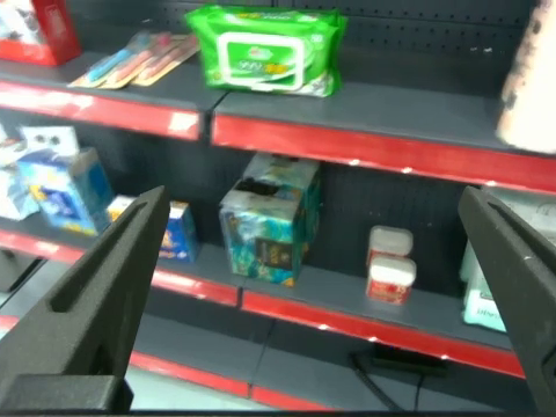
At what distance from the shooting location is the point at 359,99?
0.53m

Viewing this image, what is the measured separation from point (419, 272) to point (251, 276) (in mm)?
354

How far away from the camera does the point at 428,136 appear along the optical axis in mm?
453

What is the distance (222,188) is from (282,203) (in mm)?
326

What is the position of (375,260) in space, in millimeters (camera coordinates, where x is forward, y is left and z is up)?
(729, -191, -100)

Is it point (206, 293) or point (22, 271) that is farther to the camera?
point (22, 271)

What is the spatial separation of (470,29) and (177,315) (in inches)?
38.62

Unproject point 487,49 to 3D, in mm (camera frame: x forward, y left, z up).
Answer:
(624, -349, 265)

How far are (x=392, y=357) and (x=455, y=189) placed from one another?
18.87 inches

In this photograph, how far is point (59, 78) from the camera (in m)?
0.59

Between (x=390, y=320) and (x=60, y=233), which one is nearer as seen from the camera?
(x=390, y=320)

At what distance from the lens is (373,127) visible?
0.47 metres

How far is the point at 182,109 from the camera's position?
0.53 meters

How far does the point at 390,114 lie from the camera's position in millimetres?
496

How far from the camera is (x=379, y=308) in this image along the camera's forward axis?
0.73 meters

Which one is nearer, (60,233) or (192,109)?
(192,109)

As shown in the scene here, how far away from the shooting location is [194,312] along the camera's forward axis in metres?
1.11
